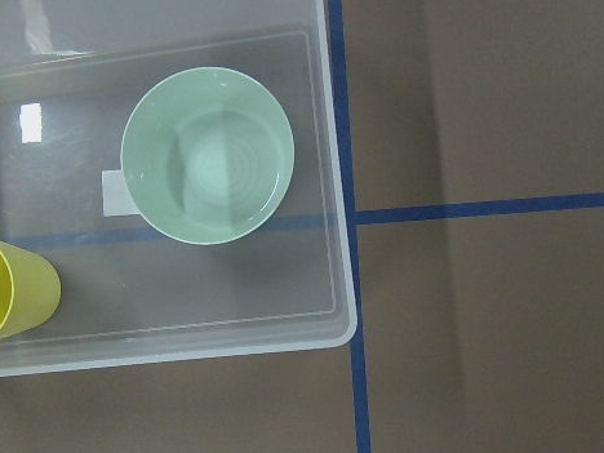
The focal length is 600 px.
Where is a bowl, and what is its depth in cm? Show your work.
Position in the image: (207, 151)
Edge pixels: (207, 67), (207, 244)
Span in the image = 244 - 67 = 177 px
Actual span ~ 12.1 cm
Depth = focal length * actual span / span in the image = 600 * 12.1 / 177 = 41.0 cm
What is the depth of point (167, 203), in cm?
45.1
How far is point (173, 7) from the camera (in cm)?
41.6
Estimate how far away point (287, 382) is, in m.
0.45
